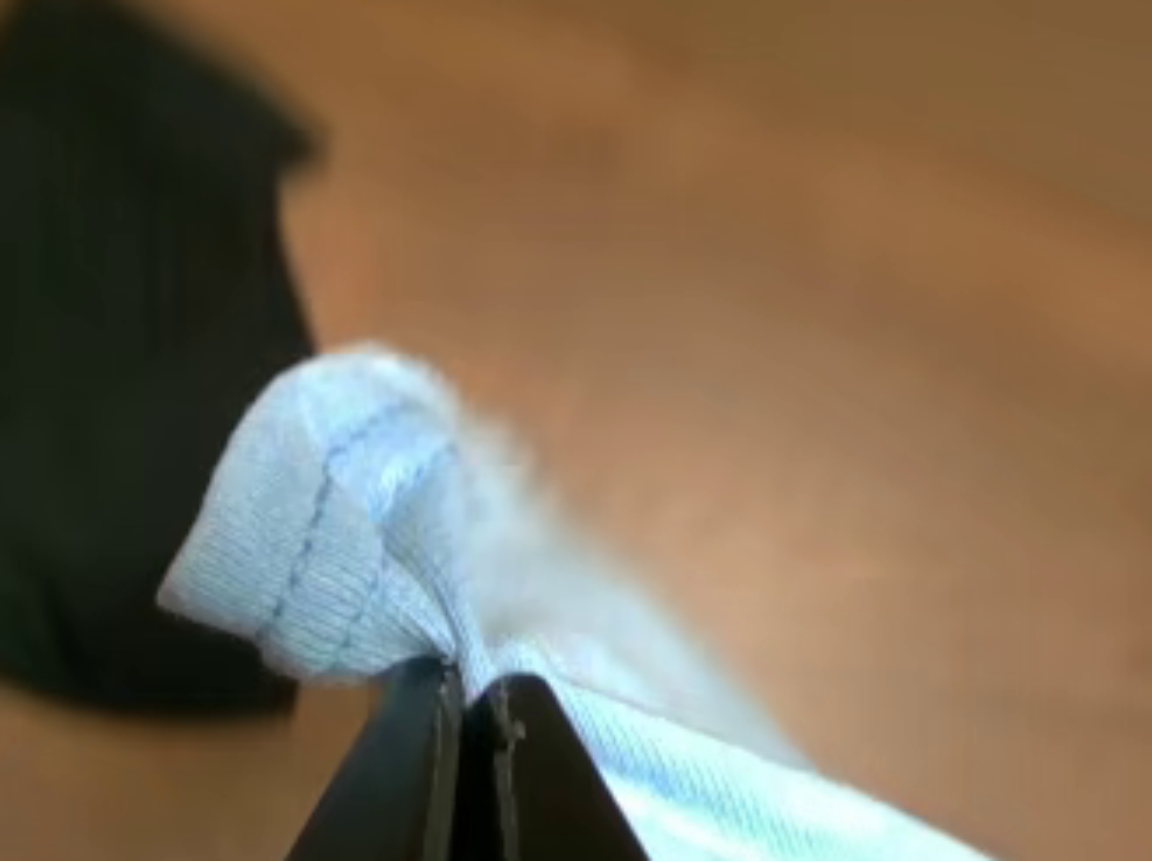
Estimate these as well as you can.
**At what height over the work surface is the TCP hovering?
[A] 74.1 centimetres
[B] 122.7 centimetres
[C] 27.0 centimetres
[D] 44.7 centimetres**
D

